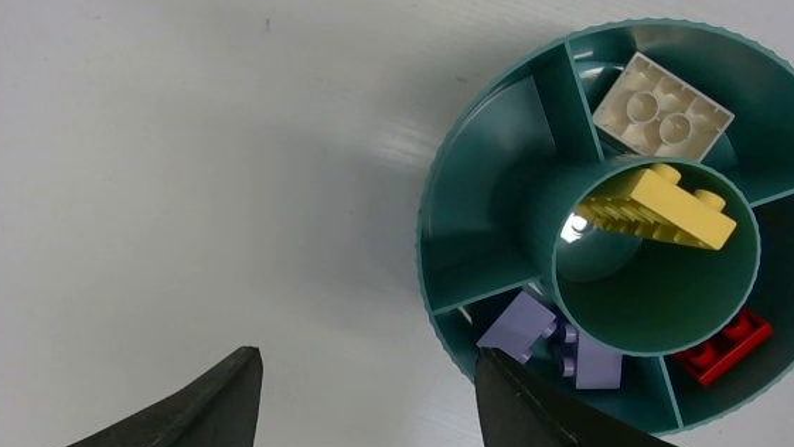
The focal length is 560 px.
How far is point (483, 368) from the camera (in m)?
0.14
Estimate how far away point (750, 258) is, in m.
0.17
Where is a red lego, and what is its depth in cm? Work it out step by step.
Location: (708, 360)
Opposite edges: (690, 372), (757, 317)
Size in the image = √((757 − 690)² + (372 − 317)²) = 87 px
Actual size ≈ 3.1 cm
Depth = focal length × actual size / size in the image = 560 × 3.1 / 87 = 20.0 cm
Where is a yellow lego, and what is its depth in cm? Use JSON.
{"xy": [644, 204], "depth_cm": 16.4}
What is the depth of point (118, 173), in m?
0.30
